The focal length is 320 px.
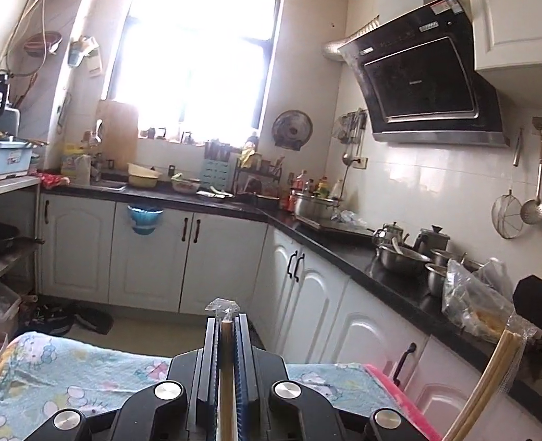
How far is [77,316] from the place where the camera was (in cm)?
145.8

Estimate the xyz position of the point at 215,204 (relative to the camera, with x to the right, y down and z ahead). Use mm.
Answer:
(-303, -91, 1751)

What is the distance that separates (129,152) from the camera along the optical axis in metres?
1.956

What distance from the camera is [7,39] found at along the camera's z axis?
1085 millimetres

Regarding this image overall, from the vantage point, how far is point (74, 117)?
1.792m

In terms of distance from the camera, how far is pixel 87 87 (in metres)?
1.799

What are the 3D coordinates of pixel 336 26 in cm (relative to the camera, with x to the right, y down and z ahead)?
(59.9, -161.4, 229.8)

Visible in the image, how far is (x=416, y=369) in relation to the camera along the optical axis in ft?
2.159

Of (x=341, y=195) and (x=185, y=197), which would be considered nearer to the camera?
(x=185, y=197)

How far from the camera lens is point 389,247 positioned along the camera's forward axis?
3.323 feet

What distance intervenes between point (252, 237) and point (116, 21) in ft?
5.945

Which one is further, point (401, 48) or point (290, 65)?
point (290, 65)

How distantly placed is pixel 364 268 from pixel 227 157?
1.489 meters

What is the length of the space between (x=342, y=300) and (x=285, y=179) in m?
1.358

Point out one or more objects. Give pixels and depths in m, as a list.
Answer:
- blue cartoon cloth (75,390): 0.391 m
- black counter (391,280): 0.879 m

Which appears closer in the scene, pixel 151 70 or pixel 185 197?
pixel 185 197

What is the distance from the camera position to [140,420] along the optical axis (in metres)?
0.058

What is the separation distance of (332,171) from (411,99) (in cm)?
99.4
